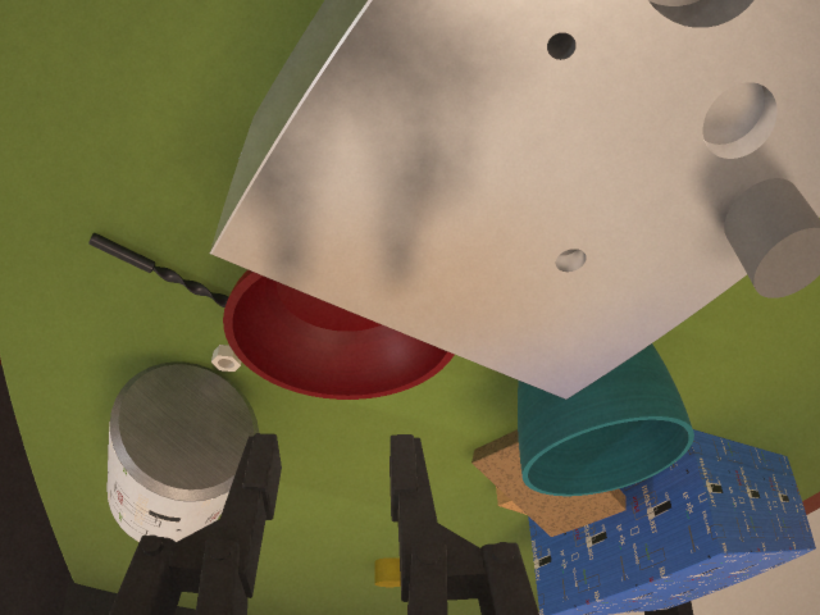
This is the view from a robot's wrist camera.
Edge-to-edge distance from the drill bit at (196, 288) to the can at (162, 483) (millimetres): 51
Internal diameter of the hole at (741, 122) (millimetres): 20
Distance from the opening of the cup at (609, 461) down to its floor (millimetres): 55
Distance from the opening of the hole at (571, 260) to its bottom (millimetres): 6
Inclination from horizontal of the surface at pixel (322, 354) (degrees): 54
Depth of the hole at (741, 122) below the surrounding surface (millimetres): 6
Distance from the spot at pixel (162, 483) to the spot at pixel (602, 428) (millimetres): 227
